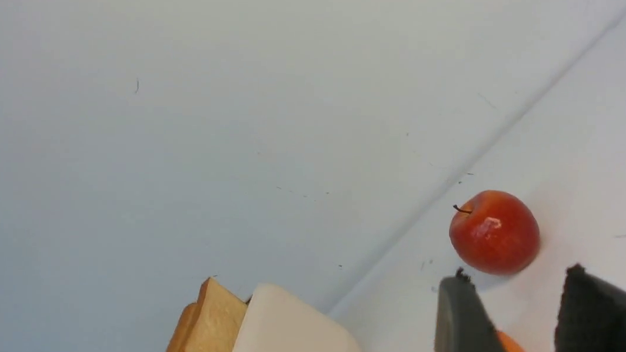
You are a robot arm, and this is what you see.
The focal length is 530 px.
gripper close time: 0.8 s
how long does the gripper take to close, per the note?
The gripper close time is 0.8 s.

ok so the spot at <376, 112> and the bread machine at <289, 341>, which one is further away from the camera in this shot
the spot at <376, 112>

Straight-line distance, the red apple at <493, 232> to the bread machine at <289, 341> in cm? Round it.
~25 centimetres

is the spot at <46, 318> nearer to camera compared to the red apple at <493, 232>
True or false?
false

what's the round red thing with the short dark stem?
It's an apple.

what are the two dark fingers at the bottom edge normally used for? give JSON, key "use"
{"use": "gripping and picking up objects"}

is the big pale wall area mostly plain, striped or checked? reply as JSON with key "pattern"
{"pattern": "plain"}

